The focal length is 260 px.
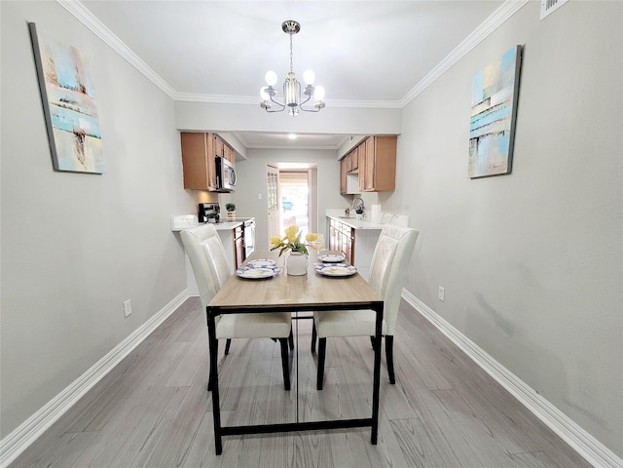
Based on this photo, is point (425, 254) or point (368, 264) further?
point (368, 264)

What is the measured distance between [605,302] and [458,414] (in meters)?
0.92

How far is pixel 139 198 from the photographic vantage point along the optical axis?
229 centimetres

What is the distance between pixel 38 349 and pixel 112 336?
1.91ft

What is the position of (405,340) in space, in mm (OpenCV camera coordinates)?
(816, 926, 2246)

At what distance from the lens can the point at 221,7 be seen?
5.39 ft

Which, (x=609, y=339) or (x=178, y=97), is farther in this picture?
(x=178, y=97)

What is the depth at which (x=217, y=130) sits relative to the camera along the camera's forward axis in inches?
121

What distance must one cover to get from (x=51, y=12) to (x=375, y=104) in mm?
2859

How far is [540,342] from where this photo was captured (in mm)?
1445

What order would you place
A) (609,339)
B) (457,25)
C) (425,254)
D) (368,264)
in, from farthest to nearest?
(368,264) → (425,254) → (457,25) → (609,339)

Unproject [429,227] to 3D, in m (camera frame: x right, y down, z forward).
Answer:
(1.21, -0.06, 2.64)

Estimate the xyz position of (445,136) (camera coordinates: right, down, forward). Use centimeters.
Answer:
(121, -88, 234)

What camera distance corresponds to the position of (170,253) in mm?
2869

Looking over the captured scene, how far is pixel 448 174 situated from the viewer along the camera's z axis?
2303mm

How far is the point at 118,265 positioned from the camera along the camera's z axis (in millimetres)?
1991

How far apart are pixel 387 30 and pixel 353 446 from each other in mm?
2605

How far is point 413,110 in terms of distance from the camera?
2949 mm

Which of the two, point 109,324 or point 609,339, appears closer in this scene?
point 609,339

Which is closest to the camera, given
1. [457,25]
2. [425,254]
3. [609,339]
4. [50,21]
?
[609,339]

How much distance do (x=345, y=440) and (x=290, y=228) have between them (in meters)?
1.14

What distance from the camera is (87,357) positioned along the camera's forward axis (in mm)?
1677

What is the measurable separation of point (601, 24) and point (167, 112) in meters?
3.34
